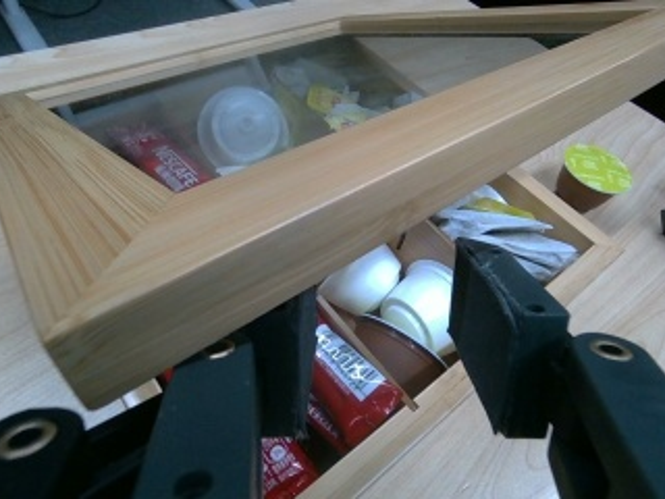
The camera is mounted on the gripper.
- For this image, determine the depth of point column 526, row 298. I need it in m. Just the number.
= 0.075
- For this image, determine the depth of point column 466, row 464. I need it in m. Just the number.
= 0.224
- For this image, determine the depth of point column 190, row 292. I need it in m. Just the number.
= 0.064
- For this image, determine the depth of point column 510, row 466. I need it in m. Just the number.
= 0.226
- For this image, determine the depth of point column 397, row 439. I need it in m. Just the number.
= 0.154
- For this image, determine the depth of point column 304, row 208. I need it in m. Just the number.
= 0.072
